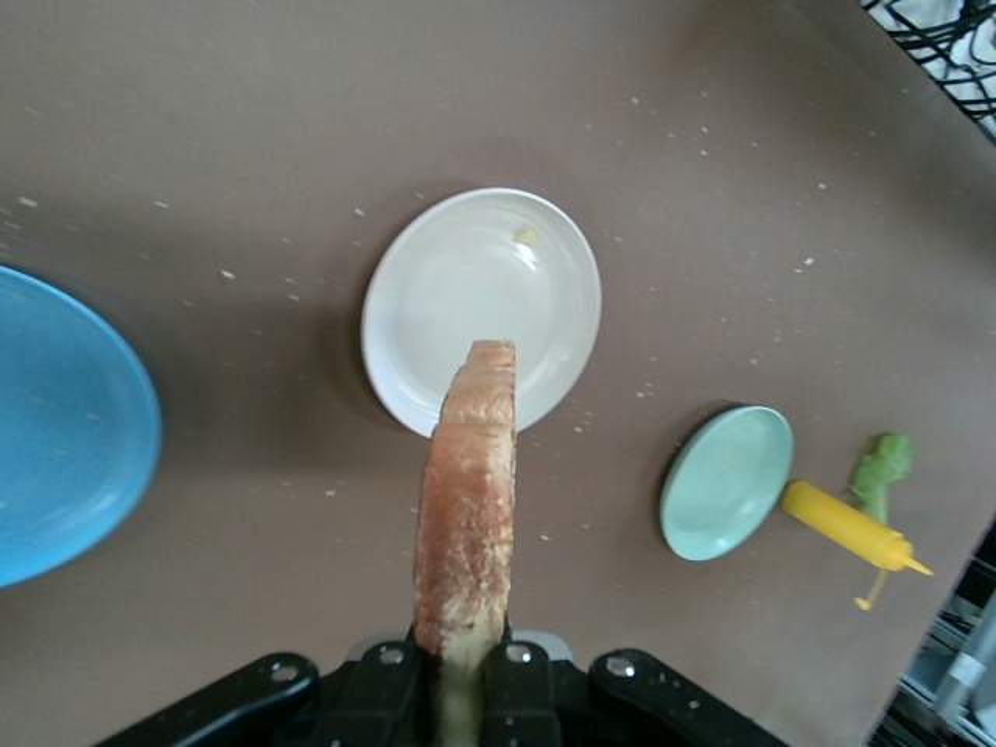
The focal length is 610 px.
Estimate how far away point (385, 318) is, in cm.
42.5
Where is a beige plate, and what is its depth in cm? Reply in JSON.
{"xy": [548, 257], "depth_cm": 48.2}
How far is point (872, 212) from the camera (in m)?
0.68
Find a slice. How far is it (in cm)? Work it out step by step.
Location: (464, 522)
Edges: (415, 539), (512, 546)
Span in pixels = sqrt((512 - 415)^2 + (546 - 539)^2) = 97 px
Actual span ≈ 1.9 cm
Distance = focal length * actual span / span in pixels = 610 * 1.9 / 97 = 11.9 cm
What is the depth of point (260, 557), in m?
0.46
